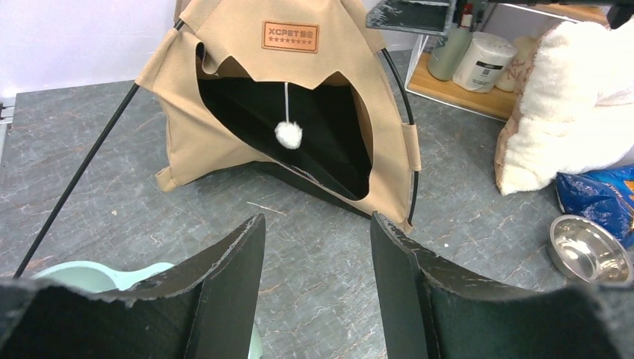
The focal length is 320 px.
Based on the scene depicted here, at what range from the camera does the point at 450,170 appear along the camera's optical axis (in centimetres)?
65.1

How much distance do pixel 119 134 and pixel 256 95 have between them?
0.307 meters

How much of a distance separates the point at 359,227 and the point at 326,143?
0.154 m

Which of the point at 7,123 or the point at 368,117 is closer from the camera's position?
the point at 368,117

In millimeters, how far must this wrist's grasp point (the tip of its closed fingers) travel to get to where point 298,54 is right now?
280

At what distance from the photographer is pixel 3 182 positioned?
0.501 meters

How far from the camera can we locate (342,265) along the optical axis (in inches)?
19.59

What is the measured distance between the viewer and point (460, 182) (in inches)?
25.12

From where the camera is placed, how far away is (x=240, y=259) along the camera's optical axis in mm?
101

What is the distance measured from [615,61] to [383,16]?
18.23 inches

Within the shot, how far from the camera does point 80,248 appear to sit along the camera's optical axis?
0.456 meters

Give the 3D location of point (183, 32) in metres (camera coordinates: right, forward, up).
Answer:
(-0.149, 0.345, 0.159)

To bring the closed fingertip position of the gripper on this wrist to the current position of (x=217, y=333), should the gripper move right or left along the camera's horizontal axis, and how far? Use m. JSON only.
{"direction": "left", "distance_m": 0.024}

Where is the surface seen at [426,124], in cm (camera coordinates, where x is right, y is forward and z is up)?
(23.6, 73.0, 12.6)

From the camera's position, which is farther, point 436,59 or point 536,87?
point 436,59

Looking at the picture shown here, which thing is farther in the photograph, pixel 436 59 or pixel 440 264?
pixel 436 59

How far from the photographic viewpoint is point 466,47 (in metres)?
0.753

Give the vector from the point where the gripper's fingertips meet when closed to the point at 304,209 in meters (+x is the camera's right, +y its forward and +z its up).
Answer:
(-0.028, 0.398, -0.032)

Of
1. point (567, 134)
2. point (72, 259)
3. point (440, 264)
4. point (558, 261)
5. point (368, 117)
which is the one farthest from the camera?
point (567, 134)

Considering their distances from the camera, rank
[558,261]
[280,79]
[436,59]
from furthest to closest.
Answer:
[436,59], [558,261], [280,79]

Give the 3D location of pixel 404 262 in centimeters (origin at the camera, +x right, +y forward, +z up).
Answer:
(2.3, 9.2, -2.4)

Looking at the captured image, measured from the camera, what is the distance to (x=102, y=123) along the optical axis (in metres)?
0.597

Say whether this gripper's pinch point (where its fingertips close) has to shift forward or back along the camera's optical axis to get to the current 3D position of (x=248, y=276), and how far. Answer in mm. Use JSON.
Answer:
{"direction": "back", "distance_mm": 36}

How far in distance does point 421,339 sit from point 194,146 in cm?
39.2

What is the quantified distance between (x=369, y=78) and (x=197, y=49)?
0.202 m

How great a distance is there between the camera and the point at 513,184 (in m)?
0.619

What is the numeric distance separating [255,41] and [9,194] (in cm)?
45.8
